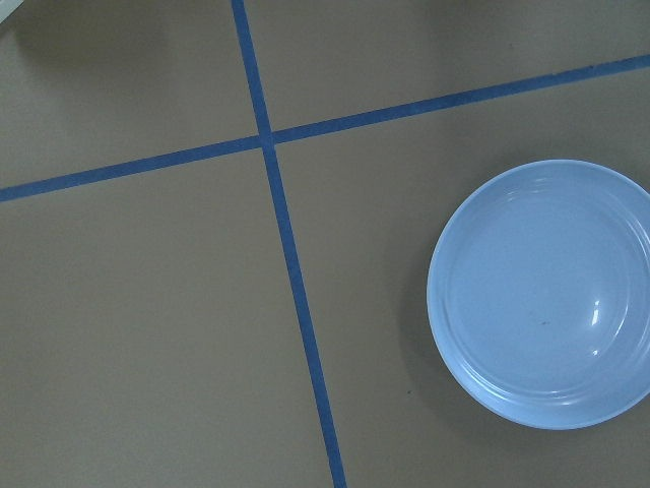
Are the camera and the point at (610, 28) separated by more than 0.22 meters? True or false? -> true
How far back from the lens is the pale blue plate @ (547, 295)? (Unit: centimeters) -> Maybe 37.8 centimeters.
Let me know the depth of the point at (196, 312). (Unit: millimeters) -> The point at (196, 312) sits about 376 millimeters away.
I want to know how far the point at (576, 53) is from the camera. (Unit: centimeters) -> Its depth is about 38.6 centimeters.
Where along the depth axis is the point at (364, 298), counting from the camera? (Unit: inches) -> I'd say 15.0 inches.
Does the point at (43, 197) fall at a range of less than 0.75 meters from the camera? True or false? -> true
